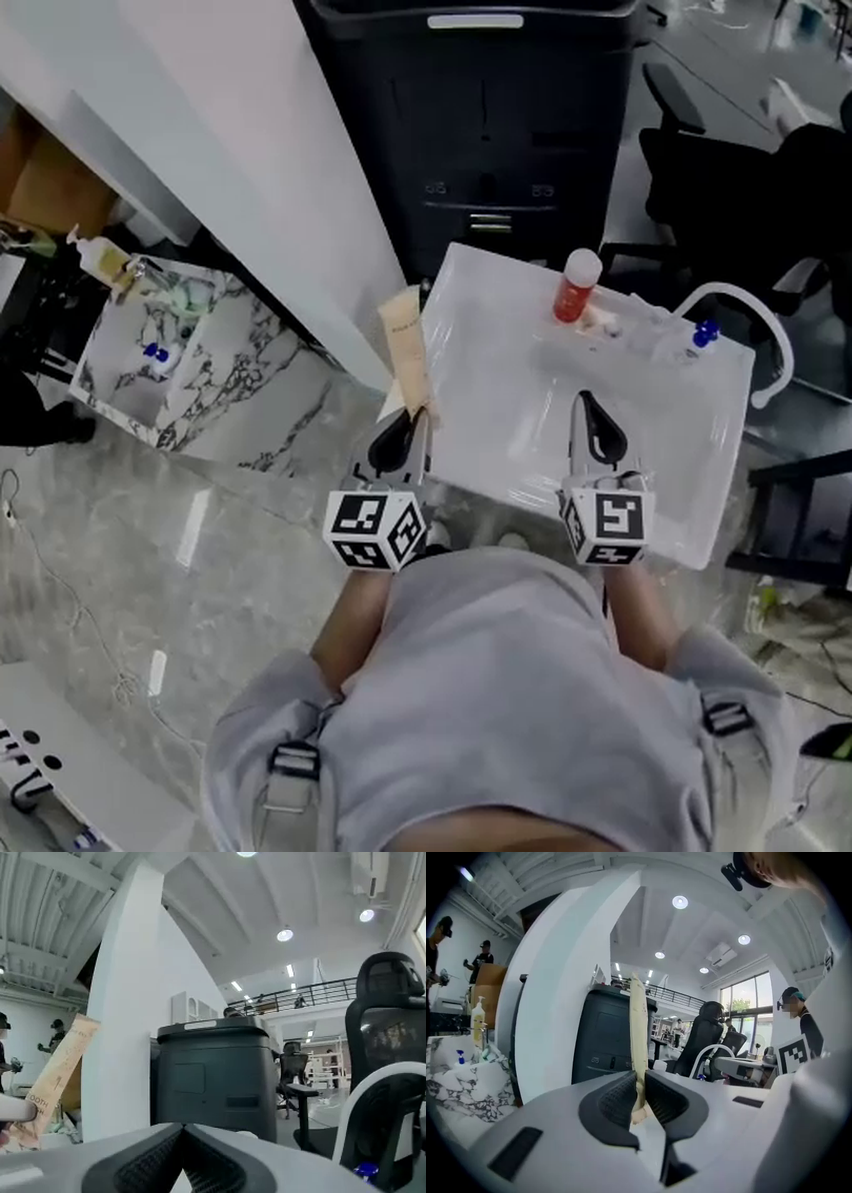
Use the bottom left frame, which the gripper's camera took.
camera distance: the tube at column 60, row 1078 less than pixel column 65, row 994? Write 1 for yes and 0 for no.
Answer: 1
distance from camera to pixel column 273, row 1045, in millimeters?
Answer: about 706 mm
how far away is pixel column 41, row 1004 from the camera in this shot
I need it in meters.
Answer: about 2.201 m
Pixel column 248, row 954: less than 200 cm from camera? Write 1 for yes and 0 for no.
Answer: 0
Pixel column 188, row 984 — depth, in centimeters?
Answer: about 276.4 cm
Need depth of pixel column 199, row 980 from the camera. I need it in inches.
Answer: about 124.0 in
